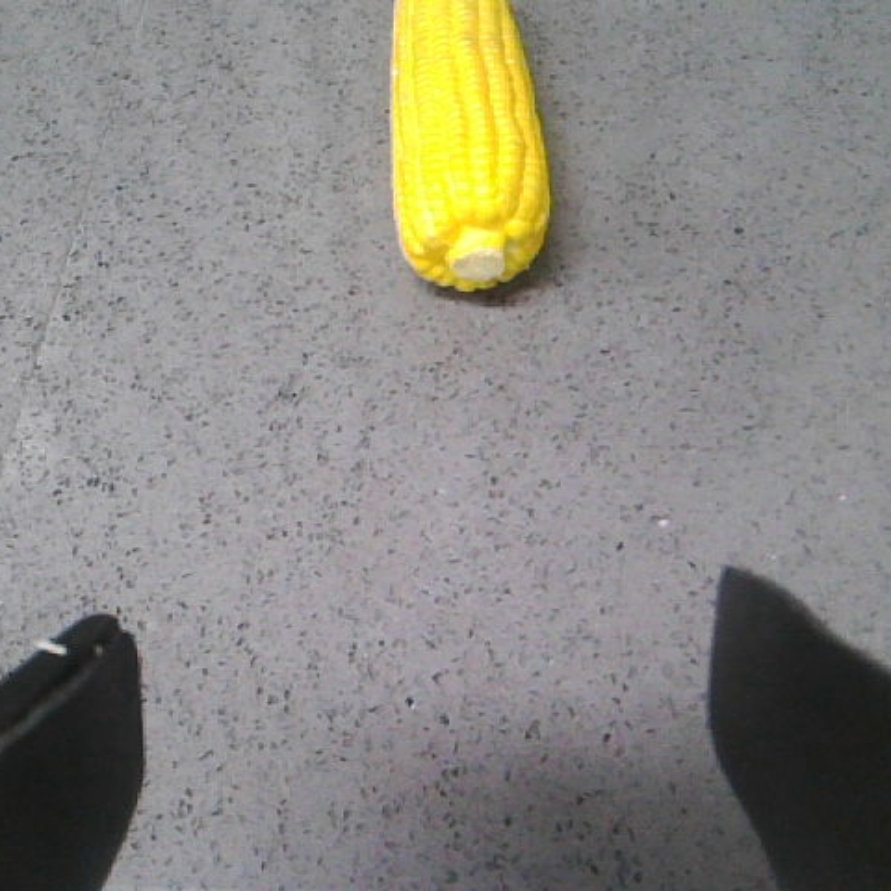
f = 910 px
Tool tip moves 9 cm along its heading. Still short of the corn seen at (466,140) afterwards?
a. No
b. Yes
b. Yes
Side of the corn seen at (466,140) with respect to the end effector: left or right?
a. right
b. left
a. right
